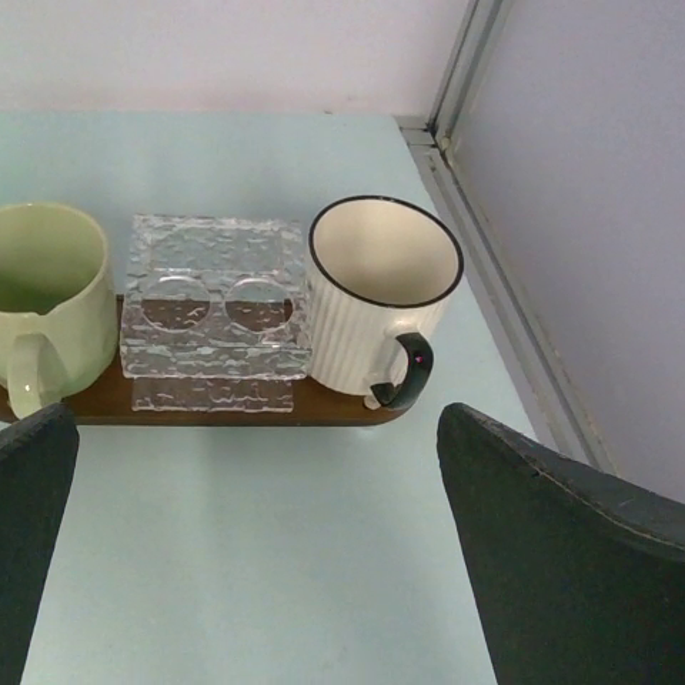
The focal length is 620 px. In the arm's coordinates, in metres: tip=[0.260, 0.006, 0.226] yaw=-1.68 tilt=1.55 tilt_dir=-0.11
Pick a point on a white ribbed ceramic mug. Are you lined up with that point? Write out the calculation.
White ribbed ceramic mug: pixel (383, 274)
Where the gripper would land if it went straight down: (231, 637)
Gap right in the image ≈ 0.091 m
Gap up in the image ≈ 0.203 m
Image right, in the arm's axes = (cos(yaw), sin(yaw)) = (cos(-1.68), sin(-1.68)) = (-0.109, -0.994)
Image up, in the arm's axes = (-sin(yaw), cos(yaw)) = (0.994, -0.109)
Move = gap right * image right + gap up * image up = 0.091 * (-0.109, -0.994) + 0.203 * (0.994, -0.109) = (0.192, -0.113) m
New position = tip + move = (0.260, 0.006) + (0.192, -0.113) = (0.452, -0.107) m
Distance to move = sqrt(0.192^2 + (-0.113)^2) = 0.223 m
Lined up (within 0.02 m)? 0.223 >= 0.02, so no
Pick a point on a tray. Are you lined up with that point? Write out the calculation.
Tray: pixel (324, 407)
Where the gripper would land if it went straight down: (231, 637)
Gap right in the image ≈ 0.055 m
Gap up in the image ≈ 0.132 m
Image right, in the arm's axes = (cos(yaw), sin(yaw)) = (cos(-1.68), sin(-1.68)) = (-0.109, -0.994)
Image up, in the arm's axes = (-sin(yaw), cos(yaw)) = (0.994, -0.109)
Move = gap right * image right + gap up * image up = 0.055 * (-0.109, -0.994) + 0.132 * (0.994, -0.109) = (0.125, -0.069) m
New position = tip + move = (0.260, 0.006) + (0.125, -0.069) = (0.385, -0.063) m
Distance to move = sqrt(0.125^2 + (-0.069)^2) = 0.143 m
Lined up (within 0.02 m)? 0.143 >= 0.02, so no
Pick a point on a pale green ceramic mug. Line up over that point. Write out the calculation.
Pale green ceramic mug: pixel (26, 257)
Where the gripper would land if it went straight down: (231, 637)
Gap right in the image ≈ -0.132 m
Gap up in the image ≈ 0.194 m
Image right, in the arm's axes = (cos(yaw), sin(yaw)) = (cos(-1.68), sin(-1.68)) = (-0.109, -0.994)
Image up, in the arm's axes = (-sin(yaw), cos(yaw)) = (0.994, -0.109)
Move = gap right * image right + gap up * image up = -0.132 * (-0.109, -0.994) + 0.194 * (0.994, -0.109) = (0.207, 0.110) m
New position = tip + move = (0.260, 0.006) + (0.207, 0.110) = (0.467, 0.116) m
Distance to move = sqrt(0.207^2 + 0.110^2) = 0.234 m
Lined up to begin with (within 0.02 m)? 0.234 >= 0.02, so no
